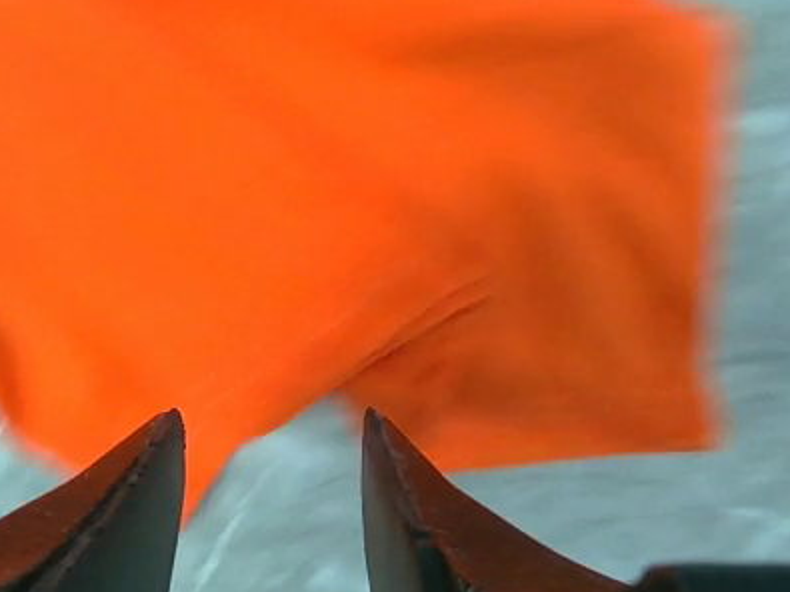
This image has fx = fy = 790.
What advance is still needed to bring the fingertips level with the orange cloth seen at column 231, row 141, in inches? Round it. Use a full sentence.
The forward distance from the fingertips along the approach axis to the orange cloth seen at column 231, row 141 is 4 inches.
